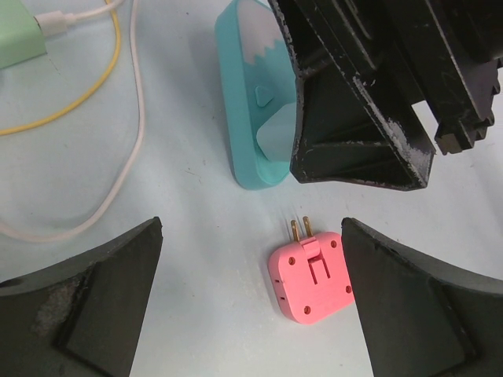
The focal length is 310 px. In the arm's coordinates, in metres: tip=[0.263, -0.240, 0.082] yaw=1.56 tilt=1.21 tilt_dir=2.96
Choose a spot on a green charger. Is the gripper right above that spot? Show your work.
Green charger: at (21, 38)
Going straight down, the gripper lands at: (209, 244)
Gap right in the image ≈ -0.122 m
Gap up in the image ≈ 0.108 m
Image right, in the arm's axes = (cos(yaw), sin(yaw)) = (cos(1.56), sin(1.56)) = (0.011, 1.000)
Image up, in the arm's axes = (-sin(yaw), cos(yaw)) = (-1.000, 0.011)
Move = gap right · image right + gap up · image up = -0.122 · (0.011, 1.000) + 0.108 · (-1.000, 0.011) = (-0.109, -0.121) m
Target = tip + move = (0.263, -0.240) + (-0.109, -0.121) = (0.154, -0.361) m
Distance to move = √((-0.109)² + (-0.121)²) = 0.163 m
Lined up (within 0.02 m)? 0.163 ≥ 0.02, so no
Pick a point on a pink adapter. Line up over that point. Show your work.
Pink adapter: at (308, 271)
Going straight down, the gripper lands at: (209, 244)
Gap right in the image ≈ 0.069 m
Gap up in the image ≈ -0.017 m
Image right, in the arm's axes = (cos(yaw), sin(yaw)) = (cos(1.56), sin(1.56)) = (0.011, 1.000)
Image up, in the arm's axes = (-sin(yaw), cos(yaw)) = (-1.000, 0.011)
Move = gap right · image right + gap up · image up = 0.069 · (0.011, 1.000) + (-0.017) · (-1.000, 0.011) = (0.018, 0.069) m
Target = tip + move = (0.263, -0.240) + (0.018, 0.069) = (0.281, -0.171) m
Distance to move = √(0.018² + 0.069²) = 0.071 m
Lined up already (within 0.02 m)? 0.071 ≥ 0.02, so no
